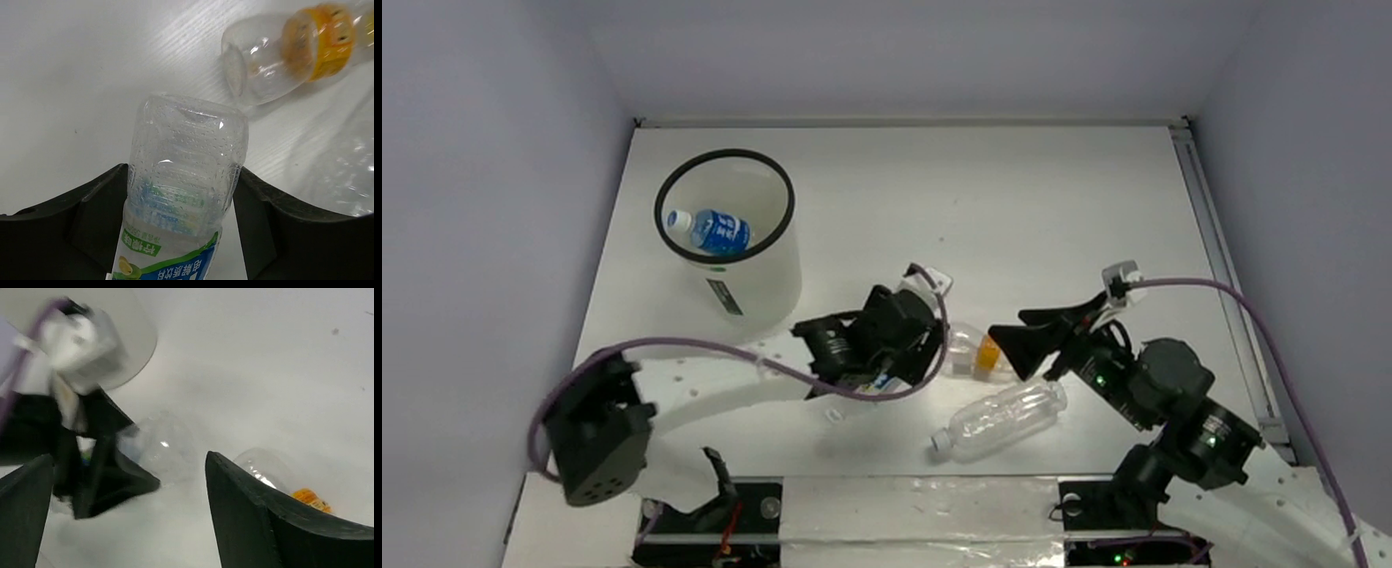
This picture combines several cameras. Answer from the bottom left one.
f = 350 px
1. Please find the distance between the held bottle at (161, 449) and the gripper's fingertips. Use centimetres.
Around 30.2 centimetres to the held bottle at (161, 449).
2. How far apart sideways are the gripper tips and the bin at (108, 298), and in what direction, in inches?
About 1.4 inches left.
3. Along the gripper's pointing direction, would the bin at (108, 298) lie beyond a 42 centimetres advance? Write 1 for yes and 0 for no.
0
